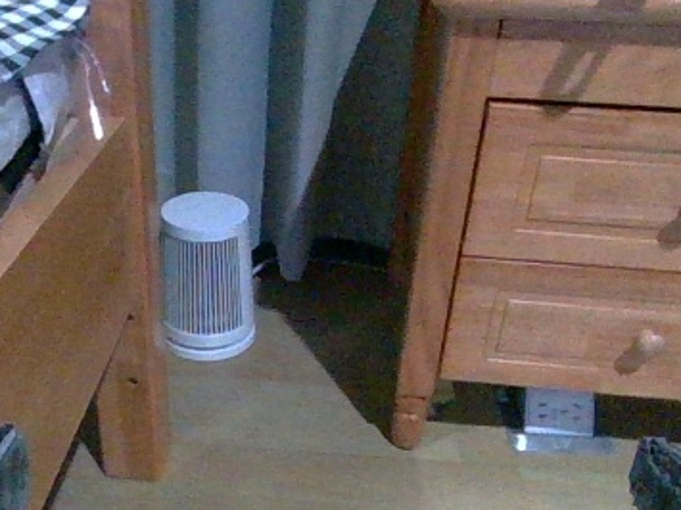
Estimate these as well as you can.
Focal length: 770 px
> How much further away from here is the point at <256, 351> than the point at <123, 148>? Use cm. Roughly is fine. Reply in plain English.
The point at <256, 351> is more remote from the camera than the point at <123, 148> by 42 centimetres.
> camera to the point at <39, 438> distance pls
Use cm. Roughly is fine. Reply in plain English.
The camera is separated from the point at <39, 438> by 41 centimetres.
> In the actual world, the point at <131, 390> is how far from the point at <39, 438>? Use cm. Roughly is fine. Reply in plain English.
The actual distance between the point at <131, 390> and the point at <39, 438> is close to 29 centimetres.
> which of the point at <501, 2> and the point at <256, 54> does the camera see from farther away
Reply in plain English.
Comparing the point at <256, 54> and the point at <501, 2>, the more distant object is the point at <256, 54>.
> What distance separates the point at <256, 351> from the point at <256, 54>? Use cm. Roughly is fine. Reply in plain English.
The estimated distance from the point at <256, 54> to the point at <256, 351> is 37 centimetres.
